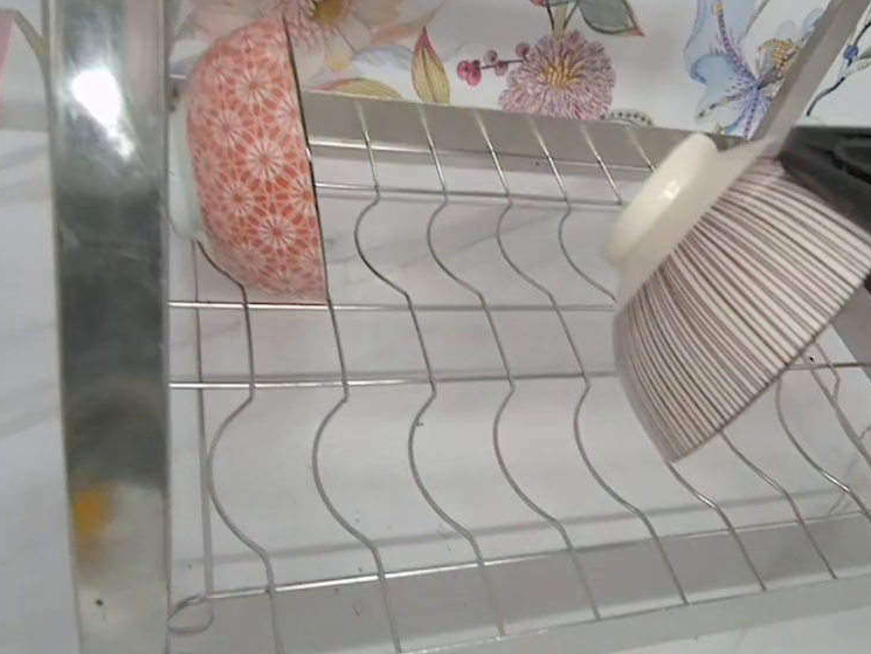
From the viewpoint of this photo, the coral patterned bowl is 0.29 metres away.
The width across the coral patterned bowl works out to 0.05 metres.
